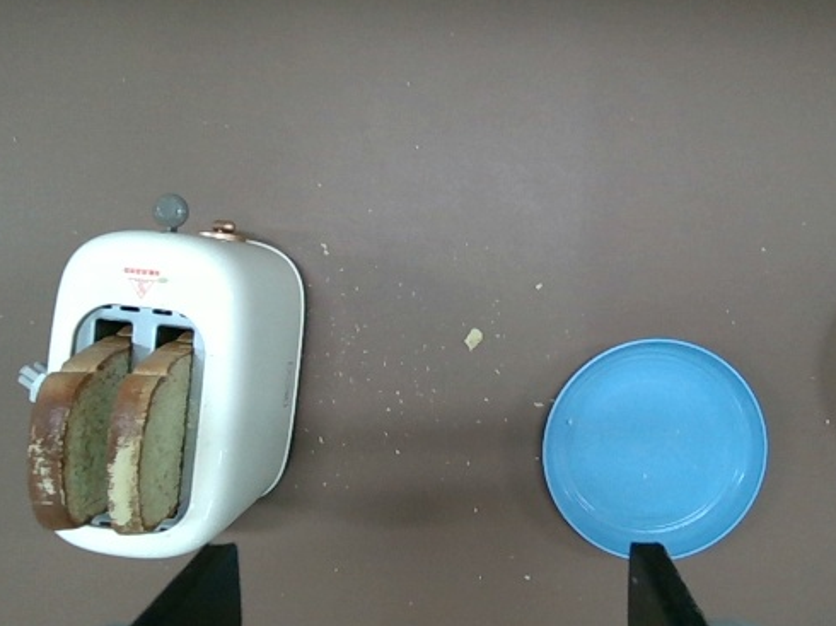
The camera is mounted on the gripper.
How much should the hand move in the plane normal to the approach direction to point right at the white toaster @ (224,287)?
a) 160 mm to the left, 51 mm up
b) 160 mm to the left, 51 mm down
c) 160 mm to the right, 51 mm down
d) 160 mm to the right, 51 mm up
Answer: a)
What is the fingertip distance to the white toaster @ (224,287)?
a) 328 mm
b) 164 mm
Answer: a)
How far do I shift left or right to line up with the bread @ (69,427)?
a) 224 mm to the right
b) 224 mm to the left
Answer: b)
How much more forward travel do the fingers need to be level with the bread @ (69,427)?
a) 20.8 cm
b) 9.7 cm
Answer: a)
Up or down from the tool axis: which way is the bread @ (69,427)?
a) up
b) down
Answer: b)
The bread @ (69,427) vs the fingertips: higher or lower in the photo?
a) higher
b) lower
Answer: a)
